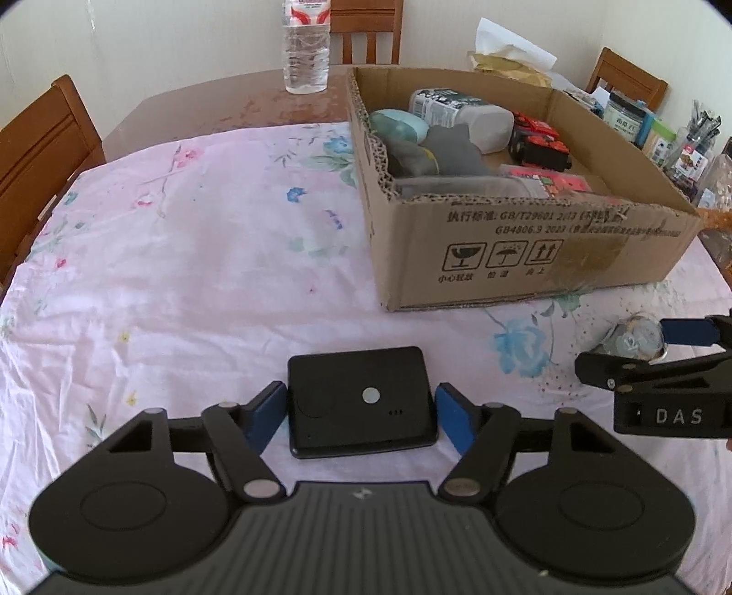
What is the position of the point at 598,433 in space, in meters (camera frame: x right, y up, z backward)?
(0.065, -0.034, -0.072)

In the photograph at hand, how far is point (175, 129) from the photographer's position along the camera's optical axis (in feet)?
1.152

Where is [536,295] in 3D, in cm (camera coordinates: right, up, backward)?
(10.8, 0.7, -19.3)

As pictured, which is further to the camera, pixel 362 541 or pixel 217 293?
pixel 217 293

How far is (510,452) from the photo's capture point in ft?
0.243

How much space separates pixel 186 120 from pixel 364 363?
0.423 m

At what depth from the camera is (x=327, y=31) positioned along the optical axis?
336 millimetres

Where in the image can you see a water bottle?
(305, 51)

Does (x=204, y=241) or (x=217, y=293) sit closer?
(x=217, y=293)

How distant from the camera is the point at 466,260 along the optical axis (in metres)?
0.159

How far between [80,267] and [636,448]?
1.336ft

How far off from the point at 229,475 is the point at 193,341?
12.7 centimetres

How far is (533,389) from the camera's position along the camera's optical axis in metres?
0.163

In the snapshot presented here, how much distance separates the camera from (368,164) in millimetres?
170

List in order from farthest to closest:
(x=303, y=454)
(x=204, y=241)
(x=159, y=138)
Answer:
(x=159, y=138), (x=204, y=241), (x=303, y=454)

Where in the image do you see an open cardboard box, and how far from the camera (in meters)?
[526,256], 0.161 meters

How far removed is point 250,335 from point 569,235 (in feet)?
0.581

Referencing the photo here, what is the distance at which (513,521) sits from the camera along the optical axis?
0.155ft

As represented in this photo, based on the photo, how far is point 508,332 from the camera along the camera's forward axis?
18.3cm
